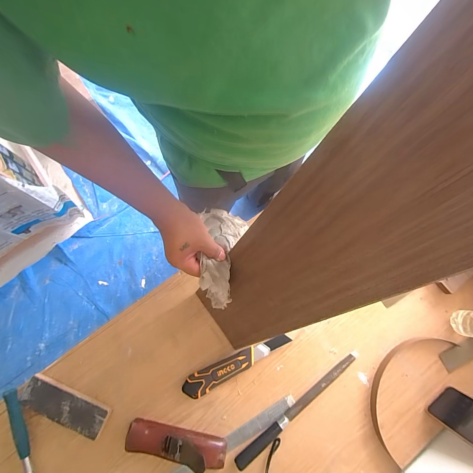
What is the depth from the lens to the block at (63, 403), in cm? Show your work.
Edge pixels: (18, 388), (101, 429)
Actual size across the line of sight ≈ 19.0 cm
Apparent size = sqrt((101 - 18)^2 + (429 - 388)^2) = 93 px
Focal length ≈ 270 px
Depth = focal length * actual size / apparent size = 270 * 19.0 / 93 = 55.2 cm
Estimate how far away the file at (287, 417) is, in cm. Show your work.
Edge pixels: (236, 467), (354, 352)
Actual size across the line of sight ≈ 34.2 cm
Apparent size = sqrt((354 - 236)^2 + (467 - 352)^2) = 165 px
Depth = focal length * actual size / apparent size = 270 * 34.2 / 165 = 56.0 cm
